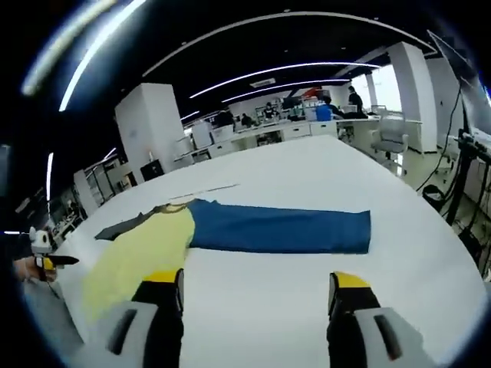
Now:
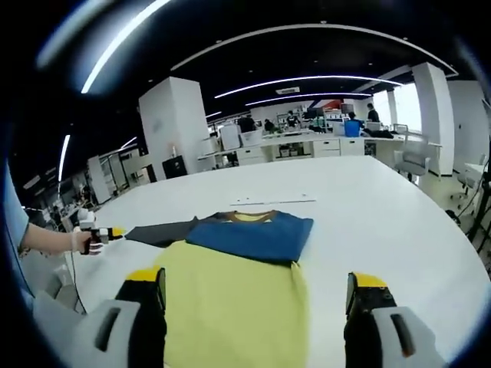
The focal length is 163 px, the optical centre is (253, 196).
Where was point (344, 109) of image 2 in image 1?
[320, 95]
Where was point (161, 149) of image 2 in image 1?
[139, 155]
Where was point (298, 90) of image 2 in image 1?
[273, 81]
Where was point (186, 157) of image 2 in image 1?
[162, 160]
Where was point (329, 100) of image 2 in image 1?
[307, 88]
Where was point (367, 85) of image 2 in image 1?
[344, 70]
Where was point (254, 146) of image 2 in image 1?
[225, 141]
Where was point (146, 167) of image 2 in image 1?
[127, 175]
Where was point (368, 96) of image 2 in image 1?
[347, 82]
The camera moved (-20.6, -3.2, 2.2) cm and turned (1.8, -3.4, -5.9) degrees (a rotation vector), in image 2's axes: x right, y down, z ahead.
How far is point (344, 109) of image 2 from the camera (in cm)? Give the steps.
Match in image 1: (320, 95)
Lens distortion: too large to triangulate
Depth by eye ≈ 385.0 cm
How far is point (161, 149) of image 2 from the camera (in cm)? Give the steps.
Match in image 1: (139, 155)
Lens distortion: too large to triangulate
Depth by eye ≈ 261.9 cm
